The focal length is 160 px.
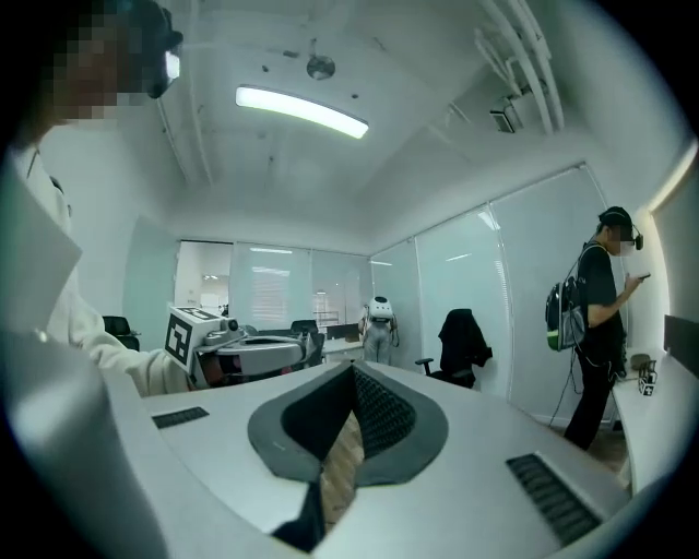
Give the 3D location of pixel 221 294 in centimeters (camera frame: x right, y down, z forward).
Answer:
(-207.7, 17.6, 223.1)

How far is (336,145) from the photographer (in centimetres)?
198.3

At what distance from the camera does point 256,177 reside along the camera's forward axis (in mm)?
2264

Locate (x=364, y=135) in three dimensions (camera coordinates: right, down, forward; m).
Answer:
(0.174, -2.055, 1.854)

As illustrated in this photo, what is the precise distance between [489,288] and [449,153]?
1.82m

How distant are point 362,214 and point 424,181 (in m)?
1.53

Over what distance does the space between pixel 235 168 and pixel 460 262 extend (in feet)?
11.52

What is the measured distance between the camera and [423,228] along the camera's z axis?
2.18 meters

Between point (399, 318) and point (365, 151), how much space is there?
2659 mm

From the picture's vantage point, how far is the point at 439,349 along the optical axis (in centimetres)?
187.9

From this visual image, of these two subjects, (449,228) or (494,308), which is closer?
(494,308)

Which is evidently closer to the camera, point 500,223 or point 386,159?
point 500,223

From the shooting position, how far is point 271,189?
2.58 meters

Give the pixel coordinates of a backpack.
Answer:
(565,316)

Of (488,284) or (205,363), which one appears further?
(488,284)

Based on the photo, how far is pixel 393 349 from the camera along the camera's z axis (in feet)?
8.54

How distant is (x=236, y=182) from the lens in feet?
7.38

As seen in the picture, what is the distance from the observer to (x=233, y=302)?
216.1cm
